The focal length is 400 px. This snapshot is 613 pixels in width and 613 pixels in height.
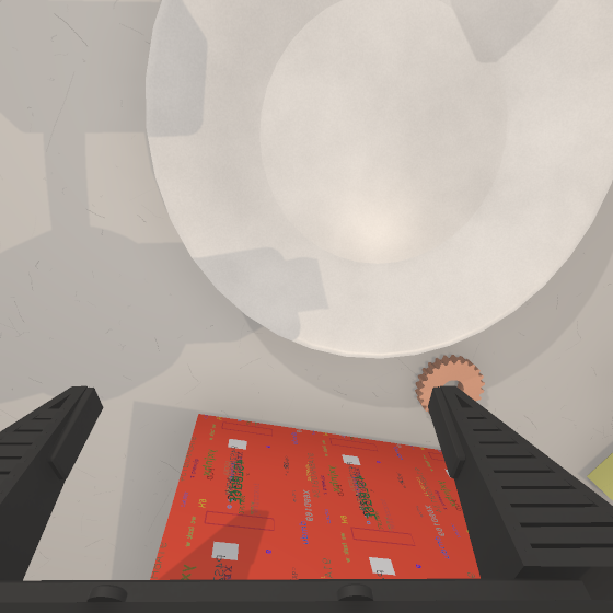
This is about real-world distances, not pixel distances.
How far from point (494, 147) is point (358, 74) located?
2.77 inches

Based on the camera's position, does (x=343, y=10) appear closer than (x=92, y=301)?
Yes

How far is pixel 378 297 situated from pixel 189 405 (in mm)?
116

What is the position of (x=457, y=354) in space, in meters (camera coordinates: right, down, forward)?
(0.083, 0.026, 0.220)

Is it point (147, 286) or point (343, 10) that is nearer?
point (343, 10)

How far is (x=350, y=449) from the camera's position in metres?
0.218

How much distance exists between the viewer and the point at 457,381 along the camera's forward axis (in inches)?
8.86

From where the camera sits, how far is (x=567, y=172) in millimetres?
178

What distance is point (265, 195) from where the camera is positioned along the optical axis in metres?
0.179

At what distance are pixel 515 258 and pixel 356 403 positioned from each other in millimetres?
110

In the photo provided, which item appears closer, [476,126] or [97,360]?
[476,126]

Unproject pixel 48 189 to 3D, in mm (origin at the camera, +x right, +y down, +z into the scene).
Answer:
(-113, -51, 175)

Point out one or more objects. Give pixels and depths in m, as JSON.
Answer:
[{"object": "gear", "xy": [448, 373], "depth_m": 0.215}, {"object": "plate", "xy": [381, 158], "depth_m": 0.180}]

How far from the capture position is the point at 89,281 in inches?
7.45

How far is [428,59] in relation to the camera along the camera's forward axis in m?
0.169

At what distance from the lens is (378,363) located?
217mm

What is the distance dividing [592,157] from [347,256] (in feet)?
0.375

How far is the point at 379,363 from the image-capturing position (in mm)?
217
